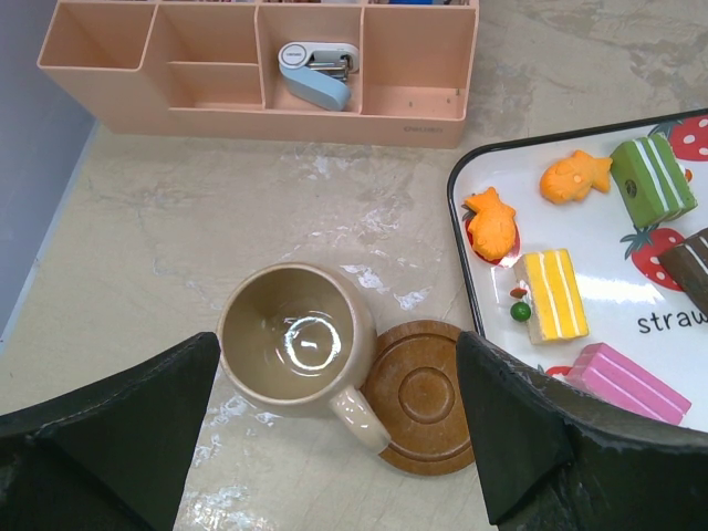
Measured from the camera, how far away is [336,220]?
36.4cm

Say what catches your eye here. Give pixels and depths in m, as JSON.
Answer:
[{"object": "white strawberry-print tray", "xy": [458, 221], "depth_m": 0.343}, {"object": "tan mug", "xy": [293, 337], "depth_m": 0.331}, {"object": "brown round saucer", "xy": [426, 392], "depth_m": 0.316}]

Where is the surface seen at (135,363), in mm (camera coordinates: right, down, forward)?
(-181, 76, 345)

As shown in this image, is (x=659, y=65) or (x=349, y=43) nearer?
(x=349, y=43)

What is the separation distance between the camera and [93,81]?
1.084 feet

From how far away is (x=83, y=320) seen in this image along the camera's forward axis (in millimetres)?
358

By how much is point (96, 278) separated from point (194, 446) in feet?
0.99

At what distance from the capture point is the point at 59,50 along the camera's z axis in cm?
33.5

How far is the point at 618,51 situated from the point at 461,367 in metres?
0.39

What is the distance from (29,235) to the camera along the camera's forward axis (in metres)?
0.40

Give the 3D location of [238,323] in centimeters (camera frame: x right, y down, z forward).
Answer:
(-7.8, 3.5, 27.6)

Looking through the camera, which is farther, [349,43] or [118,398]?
[349,43]

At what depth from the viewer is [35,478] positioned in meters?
0.06

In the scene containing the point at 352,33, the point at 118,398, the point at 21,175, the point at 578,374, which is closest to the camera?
the point at 118,398

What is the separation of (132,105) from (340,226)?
20.1 centimetres

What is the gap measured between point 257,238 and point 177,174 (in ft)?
0.33

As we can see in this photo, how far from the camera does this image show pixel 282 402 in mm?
239

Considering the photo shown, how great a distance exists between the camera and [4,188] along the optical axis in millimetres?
381
